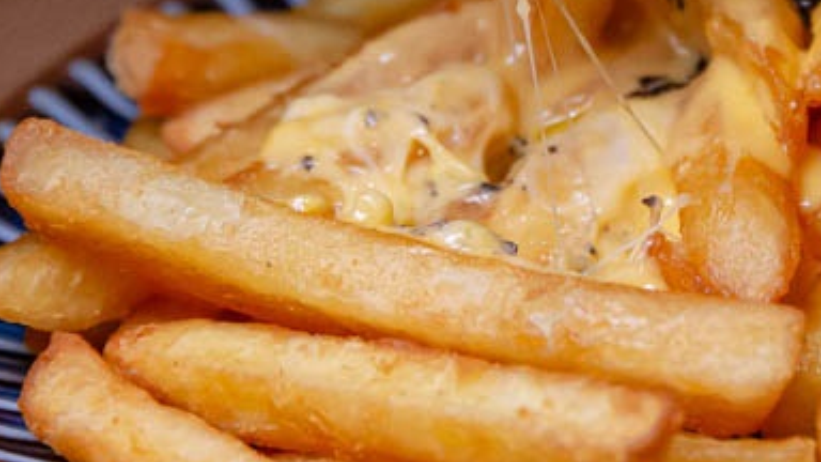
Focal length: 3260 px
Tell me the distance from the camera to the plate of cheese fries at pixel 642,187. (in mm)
449
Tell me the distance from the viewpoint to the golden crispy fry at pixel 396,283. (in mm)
419
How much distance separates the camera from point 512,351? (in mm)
412
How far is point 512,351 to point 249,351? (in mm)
34
